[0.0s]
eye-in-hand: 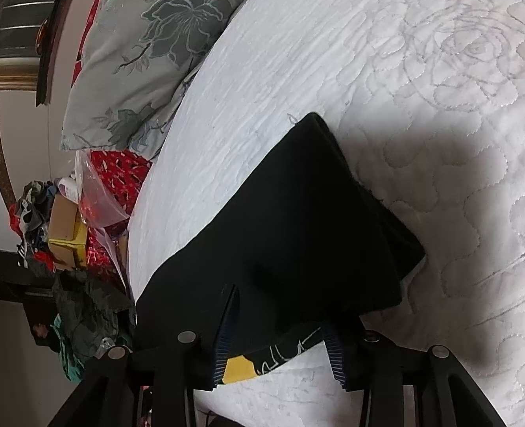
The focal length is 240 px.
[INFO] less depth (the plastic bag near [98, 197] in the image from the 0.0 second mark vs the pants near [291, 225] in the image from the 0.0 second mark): the pants
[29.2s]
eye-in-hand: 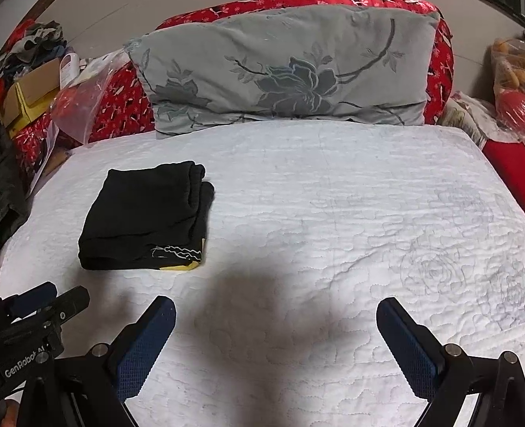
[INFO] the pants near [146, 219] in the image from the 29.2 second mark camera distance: 10in
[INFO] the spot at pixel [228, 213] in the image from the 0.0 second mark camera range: 8in
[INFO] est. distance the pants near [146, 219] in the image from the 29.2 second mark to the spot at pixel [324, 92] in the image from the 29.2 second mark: 15in
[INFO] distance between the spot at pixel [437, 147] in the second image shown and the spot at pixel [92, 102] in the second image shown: 36in
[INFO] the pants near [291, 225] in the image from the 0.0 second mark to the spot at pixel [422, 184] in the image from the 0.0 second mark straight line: 3in
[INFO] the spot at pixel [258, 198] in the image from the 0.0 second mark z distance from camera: 7in
